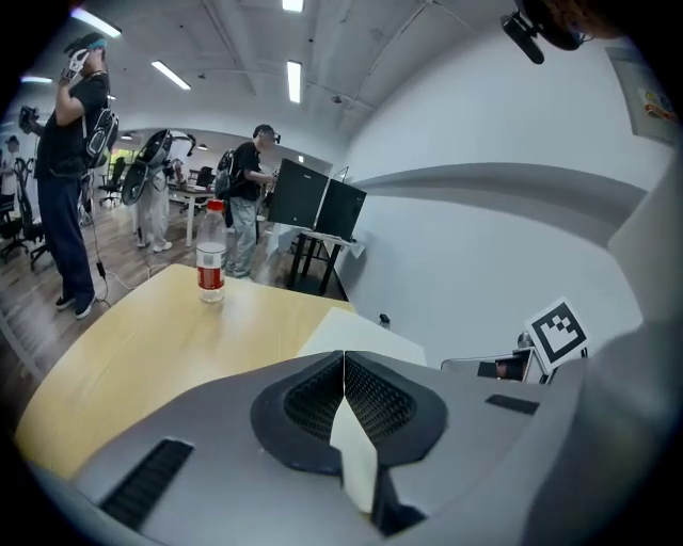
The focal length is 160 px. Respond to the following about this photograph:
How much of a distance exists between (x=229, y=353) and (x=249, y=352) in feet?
0.115

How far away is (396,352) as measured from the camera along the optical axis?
0.300m

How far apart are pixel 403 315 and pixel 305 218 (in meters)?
1.042

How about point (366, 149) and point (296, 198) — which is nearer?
point (296, 198)

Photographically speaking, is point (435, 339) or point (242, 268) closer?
point (435, 339)

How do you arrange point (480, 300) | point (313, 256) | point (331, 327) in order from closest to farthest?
point (331, 327) → point (480, 300) → point (313, 256)

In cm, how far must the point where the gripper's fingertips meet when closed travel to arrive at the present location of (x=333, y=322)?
22.8

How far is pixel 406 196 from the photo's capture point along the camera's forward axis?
4.147ft

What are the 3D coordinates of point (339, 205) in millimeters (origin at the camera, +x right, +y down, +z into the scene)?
(-23, -567, 1335)

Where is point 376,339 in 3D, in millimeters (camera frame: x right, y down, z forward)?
(70, 145, 317)

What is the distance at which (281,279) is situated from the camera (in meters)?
1.853

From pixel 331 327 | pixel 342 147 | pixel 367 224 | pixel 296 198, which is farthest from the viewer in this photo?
pixel 342 147

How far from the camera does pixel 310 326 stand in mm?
373

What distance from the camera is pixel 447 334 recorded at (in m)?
0.691

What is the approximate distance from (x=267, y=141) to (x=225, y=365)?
179.4 centimetres

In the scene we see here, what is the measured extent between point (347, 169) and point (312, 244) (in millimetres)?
1447

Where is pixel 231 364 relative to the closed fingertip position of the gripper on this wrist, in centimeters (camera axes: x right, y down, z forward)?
(-19.8, 10.7, 10.9)

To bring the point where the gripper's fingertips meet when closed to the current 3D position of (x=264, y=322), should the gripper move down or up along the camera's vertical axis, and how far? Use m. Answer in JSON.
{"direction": "down", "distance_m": 0.065}

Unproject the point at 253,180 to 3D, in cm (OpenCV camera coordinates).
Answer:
(-80.0, -80.9, 122.9)

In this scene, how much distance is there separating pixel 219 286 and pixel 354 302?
1.466 m

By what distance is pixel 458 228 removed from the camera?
764 millimetres

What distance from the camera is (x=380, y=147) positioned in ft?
5.336

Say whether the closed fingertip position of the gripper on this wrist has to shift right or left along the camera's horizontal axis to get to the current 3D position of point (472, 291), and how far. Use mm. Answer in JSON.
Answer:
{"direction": "right", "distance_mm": 598}

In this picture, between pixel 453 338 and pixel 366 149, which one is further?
pixel 366 149

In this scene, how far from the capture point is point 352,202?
1.348 m

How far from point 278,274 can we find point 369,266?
1.138m

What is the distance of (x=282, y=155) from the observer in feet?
11.599
